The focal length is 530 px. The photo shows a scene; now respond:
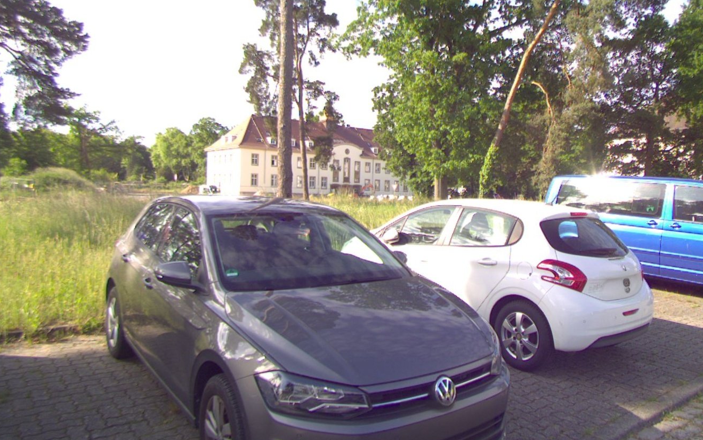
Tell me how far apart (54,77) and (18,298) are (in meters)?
42.8

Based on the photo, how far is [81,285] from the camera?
21.7 ft

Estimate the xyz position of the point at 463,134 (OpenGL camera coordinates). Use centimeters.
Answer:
(851, 622, -3919)

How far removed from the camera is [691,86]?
41.6 metres

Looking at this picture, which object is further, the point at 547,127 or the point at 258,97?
the point at 258,97

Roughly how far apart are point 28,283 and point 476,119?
39215 millimetres

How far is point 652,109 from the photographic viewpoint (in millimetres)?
39440

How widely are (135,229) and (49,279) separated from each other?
7.59 feet

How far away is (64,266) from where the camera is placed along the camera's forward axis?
7.18m

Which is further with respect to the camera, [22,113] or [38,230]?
[22,113]

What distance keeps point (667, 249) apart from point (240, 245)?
708 cm

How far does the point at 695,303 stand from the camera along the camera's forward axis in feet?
25.1

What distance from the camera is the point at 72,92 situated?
41817 mm

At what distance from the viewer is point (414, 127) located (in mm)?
44364

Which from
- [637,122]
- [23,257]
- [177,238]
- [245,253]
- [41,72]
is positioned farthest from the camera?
[637,122]

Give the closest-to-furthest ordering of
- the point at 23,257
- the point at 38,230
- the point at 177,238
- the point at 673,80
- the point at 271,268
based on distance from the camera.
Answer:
the point at 177,238, the point at 271,268, the point at 23,257, the point at 38,230, the point at 673,80

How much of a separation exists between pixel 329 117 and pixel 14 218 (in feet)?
140

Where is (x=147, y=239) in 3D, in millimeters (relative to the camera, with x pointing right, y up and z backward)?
(-1648, -145, -4428)

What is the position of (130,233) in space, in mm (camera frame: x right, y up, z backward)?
(-1959, -115, -4880)

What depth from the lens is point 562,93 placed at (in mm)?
37369

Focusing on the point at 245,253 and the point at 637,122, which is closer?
the point at 245,253

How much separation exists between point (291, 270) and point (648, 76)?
52404 mm

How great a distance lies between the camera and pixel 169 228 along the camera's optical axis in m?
3.99
